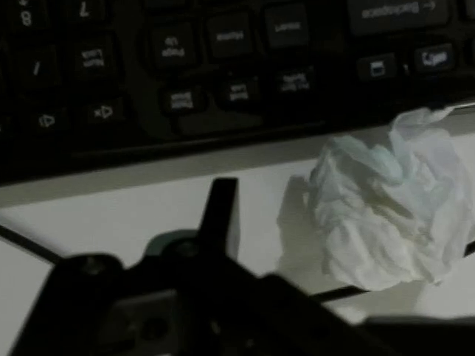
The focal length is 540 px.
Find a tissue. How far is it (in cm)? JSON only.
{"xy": [388, 189], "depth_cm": 17.0}
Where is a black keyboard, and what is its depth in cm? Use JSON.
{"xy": [116, 20], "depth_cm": 18.0}
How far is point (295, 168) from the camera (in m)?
0.210
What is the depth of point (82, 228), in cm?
21.5
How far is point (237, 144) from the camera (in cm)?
18.7
